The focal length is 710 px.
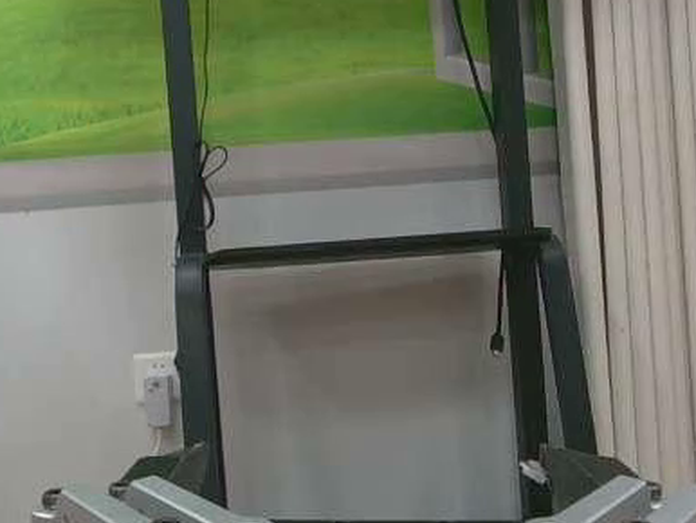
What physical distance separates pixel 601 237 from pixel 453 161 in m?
0.284

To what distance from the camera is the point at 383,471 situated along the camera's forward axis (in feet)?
4.041

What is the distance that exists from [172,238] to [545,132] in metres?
0.681

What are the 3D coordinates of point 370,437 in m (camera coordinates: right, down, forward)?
(0.040, 0.311, 1.231)

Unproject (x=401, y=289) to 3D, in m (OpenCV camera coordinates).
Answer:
(0.093, 0.051, 1.240)

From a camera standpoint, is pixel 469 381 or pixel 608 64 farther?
pixel 469 381

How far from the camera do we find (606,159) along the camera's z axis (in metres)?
1.131

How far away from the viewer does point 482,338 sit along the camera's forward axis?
1.254m

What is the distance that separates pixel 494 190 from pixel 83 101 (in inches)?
28.41

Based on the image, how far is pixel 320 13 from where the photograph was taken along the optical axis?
48.64 inches

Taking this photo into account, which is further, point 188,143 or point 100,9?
point 100,9

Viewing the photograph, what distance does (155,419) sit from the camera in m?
1.163

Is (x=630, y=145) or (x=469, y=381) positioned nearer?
(x=630, y=145)

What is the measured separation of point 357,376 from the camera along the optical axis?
123.1cm

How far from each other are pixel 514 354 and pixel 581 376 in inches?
6.77

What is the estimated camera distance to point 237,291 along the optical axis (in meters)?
1.213

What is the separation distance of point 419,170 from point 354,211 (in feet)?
0.446

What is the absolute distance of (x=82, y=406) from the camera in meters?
1.183

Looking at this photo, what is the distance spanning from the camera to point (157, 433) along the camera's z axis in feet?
3.896

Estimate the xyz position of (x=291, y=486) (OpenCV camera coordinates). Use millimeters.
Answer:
(-99, 394, 1215)

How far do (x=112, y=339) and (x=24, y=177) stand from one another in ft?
1.014
